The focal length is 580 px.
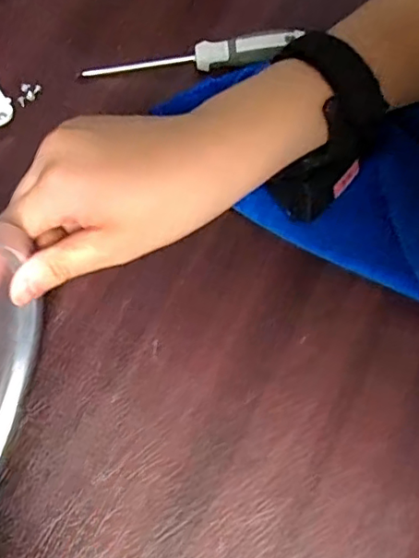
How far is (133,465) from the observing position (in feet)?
1.131

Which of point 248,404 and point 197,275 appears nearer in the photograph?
point 248,404

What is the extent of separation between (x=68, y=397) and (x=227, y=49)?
0.285 meters

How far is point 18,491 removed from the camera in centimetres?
34.0

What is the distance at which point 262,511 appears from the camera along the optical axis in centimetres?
33.6

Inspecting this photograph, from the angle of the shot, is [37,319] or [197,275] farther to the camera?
[197,275]

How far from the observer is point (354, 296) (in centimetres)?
38.0

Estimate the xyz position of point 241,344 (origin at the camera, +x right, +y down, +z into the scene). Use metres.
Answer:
(0.019, 0.039, 0.373)

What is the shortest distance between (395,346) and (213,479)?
0.129 meters

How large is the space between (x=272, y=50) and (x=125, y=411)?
0.289 meters

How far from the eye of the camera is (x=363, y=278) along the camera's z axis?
38.4 cm

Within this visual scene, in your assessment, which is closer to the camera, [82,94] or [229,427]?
[229,427]

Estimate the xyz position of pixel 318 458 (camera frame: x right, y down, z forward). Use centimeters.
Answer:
(5.9, 9.7, 34.6)

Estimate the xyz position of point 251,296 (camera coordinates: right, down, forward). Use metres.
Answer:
(0.026, 0.010, 0.387)

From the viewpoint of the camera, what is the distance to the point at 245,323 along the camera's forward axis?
0.379 m

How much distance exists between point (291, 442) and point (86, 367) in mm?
128

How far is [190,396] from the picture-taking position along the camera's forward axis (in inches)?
14.17

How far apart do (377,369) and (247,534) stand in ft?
0.379

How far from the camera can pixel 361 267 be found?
0.381 meters

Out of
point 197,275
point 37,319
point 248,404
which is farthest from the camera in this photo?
point 197,275

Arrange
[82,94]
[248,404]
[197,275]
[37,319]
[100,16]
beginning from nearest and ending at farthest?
1. [37,319]
2. [248,404]
3. [197,275]
4. [82,94]
5. [100,16]

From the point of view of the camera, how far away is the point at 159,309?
1.263 ft

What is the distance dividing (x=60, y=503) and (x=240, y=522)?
3.89 inches
